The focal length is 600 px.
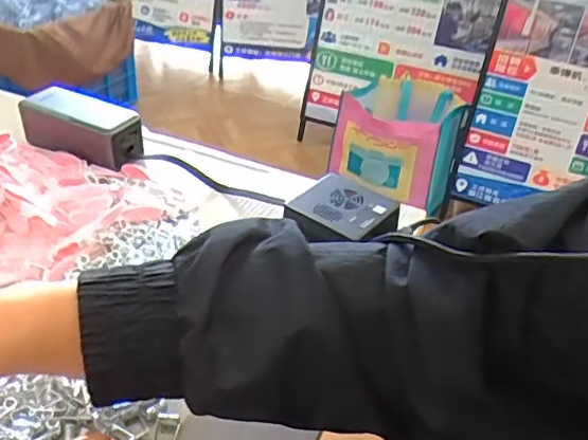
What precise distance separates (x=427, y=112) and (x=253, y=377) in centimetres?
195.6

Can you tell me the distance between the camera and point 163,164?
0.61m

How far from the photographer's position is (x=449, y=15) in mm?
2051

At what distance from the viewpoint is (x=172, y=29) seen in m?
2.42

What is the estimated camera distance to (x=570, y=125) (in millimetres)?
1692

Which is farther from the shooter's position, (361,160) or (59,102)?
(361,160)

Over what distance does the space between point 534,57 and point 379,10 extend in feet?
1.72

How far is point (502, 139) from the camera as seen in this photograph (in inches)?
69.72

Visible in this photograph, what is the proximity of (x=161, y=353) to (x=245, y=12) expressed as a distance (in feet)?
7.49

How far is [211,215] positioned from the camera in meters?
0.56

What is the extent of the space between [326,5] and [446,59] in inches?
17.62

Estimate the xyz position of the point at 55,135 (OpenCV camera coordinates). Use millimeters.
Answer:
(-252, -89, 631)

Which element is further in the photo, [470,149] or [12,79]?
[12,79]

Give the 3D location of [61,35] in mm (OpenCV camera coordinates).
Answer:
(-708, -565, 1826)

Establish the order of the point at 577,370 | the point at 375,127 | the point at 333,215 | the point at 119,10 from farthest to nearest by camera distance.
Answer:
the point at 119,10
the point at 375,127
the point at 333,215
the point at 577,370

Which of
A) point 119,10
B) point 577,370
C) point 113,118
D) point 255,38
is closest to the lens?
point 577,370

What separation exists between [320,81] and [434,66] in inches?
15.43

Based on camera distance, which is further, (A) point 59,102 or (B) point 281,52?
(B) point 281,52

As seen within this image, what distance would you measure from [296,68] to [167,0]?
59.4 cm

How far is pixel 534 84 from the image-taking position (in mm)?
1749

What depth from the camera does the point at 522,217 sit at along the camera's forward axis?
27.6cm

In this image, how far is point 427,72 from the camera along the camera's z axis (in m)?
2.02

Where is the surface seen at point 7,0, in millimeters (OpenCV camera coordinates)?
(-903, -694, 1888)
